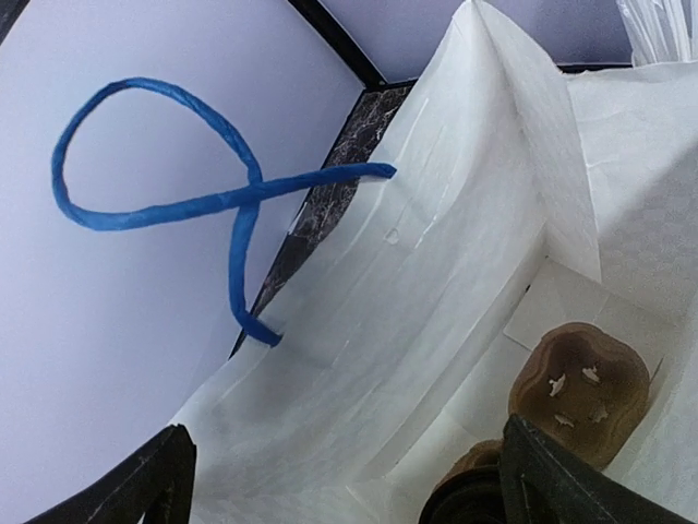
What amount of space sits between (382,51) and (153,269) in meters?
0.556

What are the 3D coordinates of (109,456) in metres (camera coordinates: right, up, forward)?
(-0.376, -0.316, 0.475)

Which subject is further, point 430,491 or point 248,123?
point 248,123

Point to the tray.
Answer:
(578, 377)

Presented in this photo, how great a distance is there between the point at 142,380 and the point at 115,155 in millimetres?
341

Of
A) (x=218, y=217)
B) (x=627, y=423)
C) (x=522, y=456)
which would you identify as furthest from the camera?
(x=218, y=217)

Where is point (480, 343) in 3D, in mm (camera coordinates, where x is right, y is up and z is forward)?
(127, -72, 318)

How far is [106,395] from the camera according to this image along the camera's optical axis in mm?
472

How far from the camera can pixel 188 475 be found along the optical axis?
0.086m

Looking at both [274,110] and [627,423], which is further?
[274,110]

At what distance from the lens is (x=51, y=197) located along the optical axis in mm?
394

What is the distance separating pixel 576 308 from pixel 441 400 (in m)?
0.155

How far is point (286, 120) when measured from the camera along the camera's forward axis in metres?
0.630

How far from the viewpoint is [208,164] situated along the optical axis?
0.548 meters

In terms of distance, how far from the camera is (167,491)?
74mm

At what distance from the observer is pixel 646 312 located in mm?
255

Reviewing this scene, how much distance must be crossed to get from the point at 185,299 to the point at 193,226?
115 mm

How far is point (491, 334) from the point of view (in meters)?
0.324
